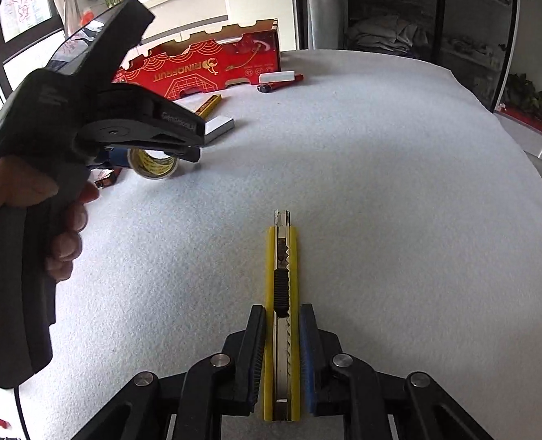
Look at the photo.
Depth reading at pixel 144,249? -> Approximately 0.165 meters
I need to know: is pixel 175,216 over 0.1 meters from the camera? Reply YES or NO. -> YES
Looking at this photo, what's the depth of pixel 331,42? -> Approximately 0.723 meters
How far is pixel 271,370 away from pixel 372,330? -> Approximately 0.056 meters
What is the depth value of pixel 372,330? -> Approximately 0.112 meters
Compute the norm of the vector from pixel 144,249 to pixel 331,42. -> Approximately 0.918 meters
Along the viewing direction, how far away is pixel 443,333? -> Approximately 0.103 meters
